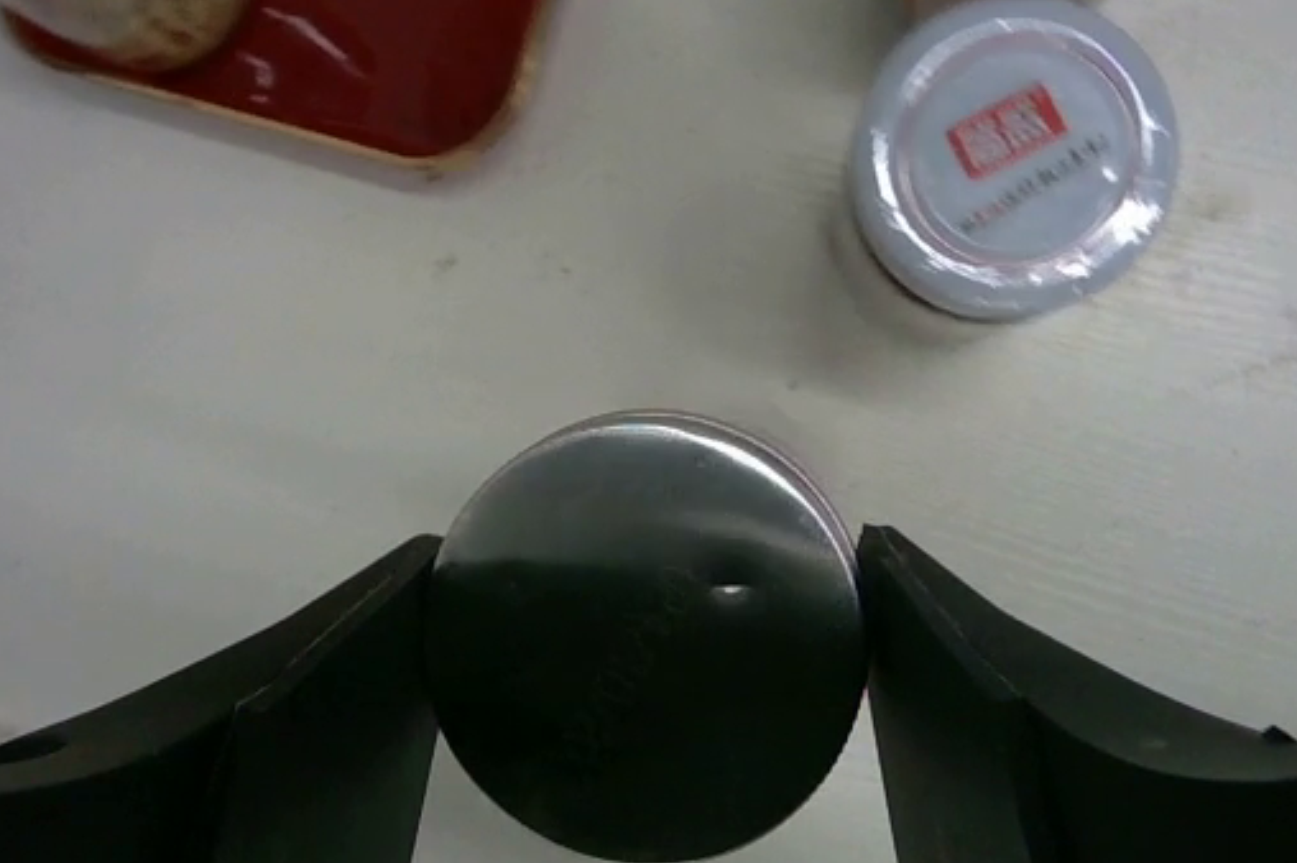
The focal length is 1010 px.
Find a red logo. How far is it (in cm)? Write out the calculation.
Location: (1022, 123)
Endpoints: (957, 158), (1056, 105)
Span in the image = sqrt((1056 - 957)**2 + (158 - 105)**2) = 112 px
Physical span ~ 2.1 cm
Distance = focal length * physical span / span in the image = 1010 * 2.1 / 112 = 18.9 cm
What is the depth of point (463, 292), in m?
0.300
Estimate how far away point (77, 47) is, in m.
0.294
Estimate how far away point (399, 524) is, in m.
0.304
